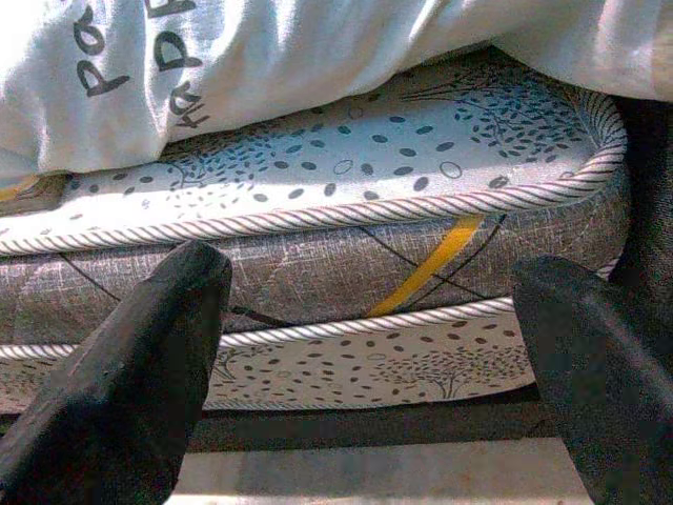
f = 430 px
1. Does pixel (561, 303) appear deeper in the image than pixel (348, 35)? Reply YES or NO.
NO.
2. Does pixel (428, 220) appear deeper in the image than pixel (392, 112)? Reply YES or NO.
NO.
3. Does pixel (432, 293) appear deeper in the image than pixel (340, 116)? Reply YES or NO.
NO.
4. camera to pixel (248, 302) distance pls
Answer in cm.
22.3
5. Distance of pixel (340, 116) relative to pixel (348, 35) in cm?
7.0
